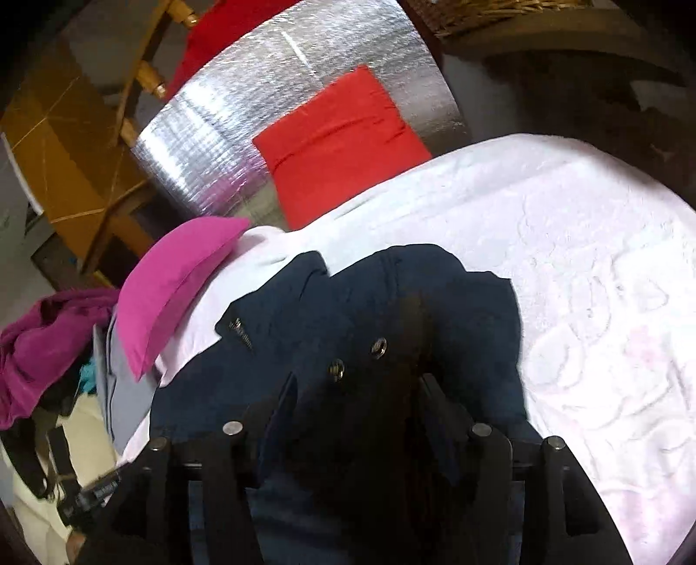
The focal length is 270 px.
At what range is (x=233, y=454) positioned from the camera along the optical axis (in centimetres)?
6.3

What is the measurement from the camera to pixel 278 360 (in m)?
0.268

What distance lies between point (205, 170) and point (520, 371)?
96.5 centimetres

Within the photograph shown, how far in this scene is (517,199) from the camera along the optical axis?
10.34 inches

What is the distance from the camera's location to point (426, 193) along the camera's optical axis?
0.382 metres

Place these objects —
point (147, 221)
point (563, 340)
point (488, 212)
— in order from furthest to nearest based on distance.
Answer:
1. point (147, 221)
2. point (488, 212)
3. point (563, 340)

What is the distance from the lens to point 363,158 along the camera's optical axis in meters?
0.550

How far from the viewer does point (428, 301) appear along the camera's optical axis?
0.182m

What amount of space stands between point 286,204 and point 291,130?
229mm

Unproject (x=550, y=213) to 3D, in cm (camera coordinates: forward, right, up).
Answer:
(22.0, 21.7, 10.0)

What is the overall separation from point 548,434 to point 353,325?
0.576 feet

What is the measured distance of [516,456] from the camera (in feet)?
0.204

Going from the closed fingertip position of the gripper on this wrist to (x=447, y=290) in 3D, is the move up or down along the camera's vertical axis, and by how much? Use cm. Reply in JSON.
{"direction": "up", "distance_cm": 4.6}

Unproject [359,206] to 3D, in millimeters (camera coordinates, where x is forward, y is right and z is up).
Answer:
(475, 15, 182)

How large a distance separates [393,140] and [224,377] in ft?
1.934

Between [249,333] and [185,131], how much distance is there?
2.584 feet

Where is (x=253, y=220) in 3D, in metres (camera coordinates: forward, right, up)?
(0.878, -0.351, 0.302)

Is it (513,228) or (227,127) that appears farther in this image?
(227,127)

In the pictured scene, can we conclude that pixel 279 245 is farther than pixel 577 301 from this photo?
Yes

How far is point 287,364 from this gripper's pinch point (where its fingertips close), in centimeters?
14.1

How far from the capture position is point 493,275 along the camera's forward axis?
177 millimetres

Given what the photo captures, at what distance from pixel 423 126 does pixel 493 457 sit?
84.4cm

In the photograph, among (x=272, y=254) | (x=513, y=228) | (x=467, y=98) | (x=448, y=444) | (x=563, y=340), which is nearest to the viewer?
(x=448, y=444)

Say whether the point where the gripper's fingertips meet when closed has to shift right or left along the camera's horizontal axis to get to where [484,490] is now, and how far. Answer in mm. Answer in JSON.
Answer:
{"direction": "right", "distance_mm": 31}

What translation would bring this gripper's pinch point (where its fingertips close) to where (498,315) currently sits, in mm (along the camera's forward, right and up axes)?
(19, 90, 30)

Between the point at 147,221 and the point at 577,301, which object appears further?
the point at 147,221

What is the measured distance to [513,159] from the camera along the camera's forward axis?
0.322m
